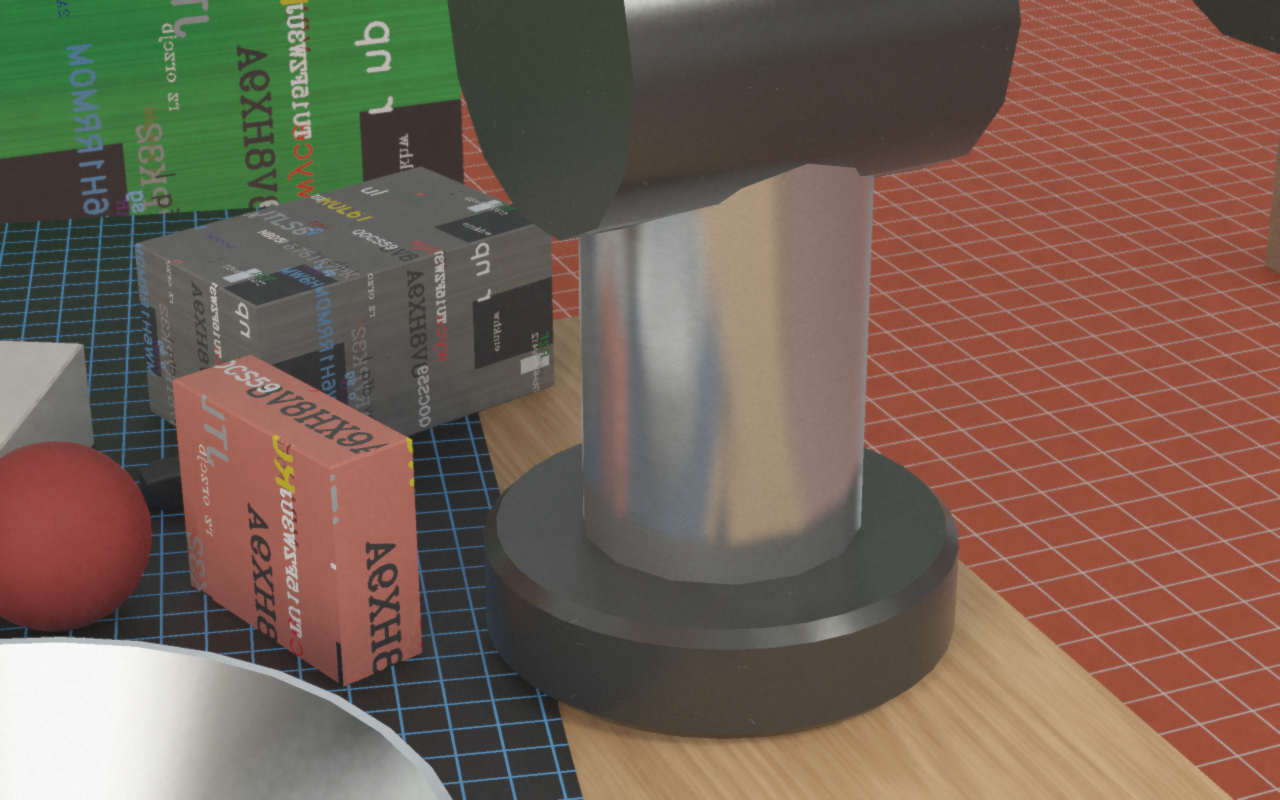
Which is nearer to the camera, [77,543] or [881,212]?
[77,543]

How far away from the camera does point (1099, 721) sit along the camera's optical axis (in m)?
0.69

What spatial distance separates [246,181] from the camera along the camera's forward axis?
1181 mm

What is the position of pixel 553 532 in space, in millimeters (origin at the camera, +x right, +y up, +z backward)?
(-25, -39, -716)

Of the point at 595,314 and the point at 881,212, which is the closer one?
the point at 595,314

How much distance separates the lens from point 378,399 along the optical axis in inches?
33.14

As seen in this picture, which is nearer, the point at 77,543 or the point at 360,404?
the point at 77,543

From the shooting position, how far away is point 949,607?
708mm

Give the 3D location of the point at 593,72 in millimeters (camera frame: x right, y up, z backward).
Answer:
(-12, 82, -608)

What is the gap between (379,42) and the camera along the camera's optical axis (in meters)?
1.18

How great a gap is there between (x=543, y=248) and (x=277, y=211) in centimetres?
9.7

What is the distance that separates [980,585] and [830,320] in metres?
0.13

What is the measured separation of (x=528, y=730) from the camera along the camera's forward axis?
26.88 inches

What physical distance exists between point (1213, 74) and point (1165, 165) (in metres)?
0.40

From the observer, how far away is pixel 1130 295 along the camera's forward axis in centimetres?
258.3

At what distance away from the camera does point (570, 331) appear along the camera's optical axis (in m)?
0.94

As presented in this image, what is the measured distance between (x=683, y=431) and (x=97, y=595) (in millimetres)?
183
